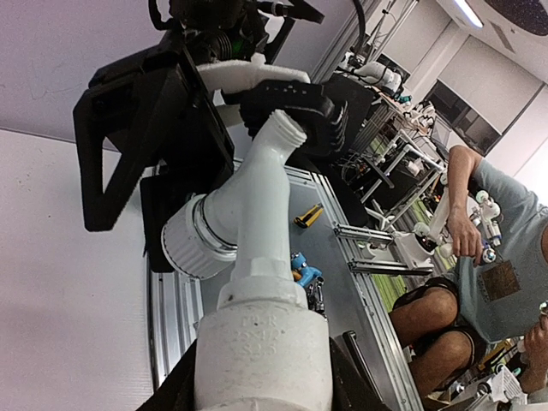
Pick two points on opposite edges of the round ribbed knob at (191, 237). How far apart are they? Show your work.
Actual size ≈ 4.0 cm
Endpoints: (176, 213), (215, 274)
Apparent size = √((215 - 176)² + (274 - 213)²) = 72 px
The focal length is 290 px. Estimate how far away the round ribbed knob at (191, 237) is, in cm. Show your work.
Depth = focal length × actual size / apparent size = 290 × 4.0 / 72 = 16.1 cm
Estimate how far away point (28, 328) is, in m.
0.313
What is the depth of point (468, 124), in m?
4.215
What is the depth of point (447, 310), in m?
0.631
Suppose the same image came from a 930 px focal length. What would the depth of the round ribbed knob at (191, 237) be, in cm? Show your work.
Depth = focal length × actual size / apparent size = 930 × 4.0 / 72 = 51.7 cm
